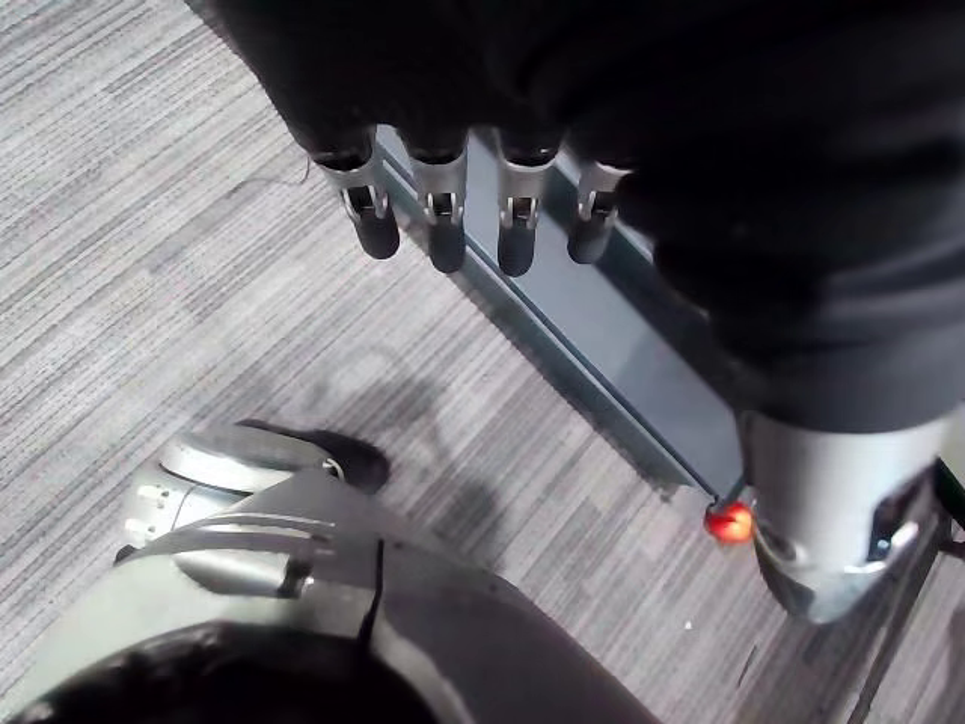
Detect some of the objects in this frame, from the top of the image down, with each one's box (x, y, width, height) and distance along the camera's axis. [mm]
- gray metal shelf: [378, 128, 362, 371], 519 mm
- red ball: [704, 502, 50, 43], 613 mm

